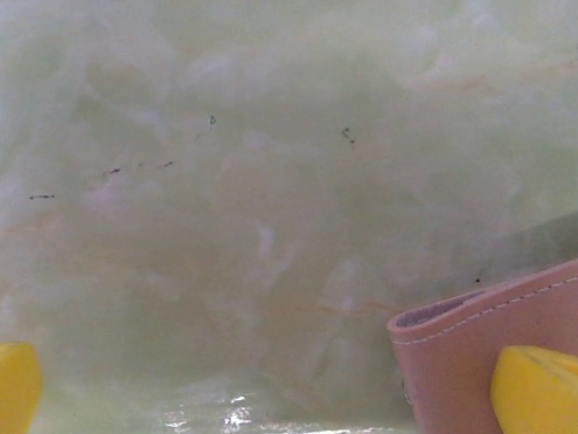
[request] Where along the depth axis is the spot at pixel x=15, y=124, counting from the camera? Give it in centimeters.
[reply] 9.4
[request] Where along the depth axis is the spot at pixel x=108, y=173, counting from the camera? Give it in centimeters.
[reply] 9.7
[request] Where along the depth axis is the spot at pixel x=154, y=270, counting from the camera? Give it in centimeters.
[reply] 10.0
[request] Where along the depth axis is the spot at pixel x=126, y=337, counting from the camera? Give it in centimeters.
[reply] 10.2
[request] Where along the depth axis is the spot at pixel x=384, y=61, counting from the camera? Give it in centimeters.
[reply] 9.7
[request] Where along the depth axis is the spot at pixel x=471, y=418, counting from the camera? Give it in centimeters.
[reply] 9.9
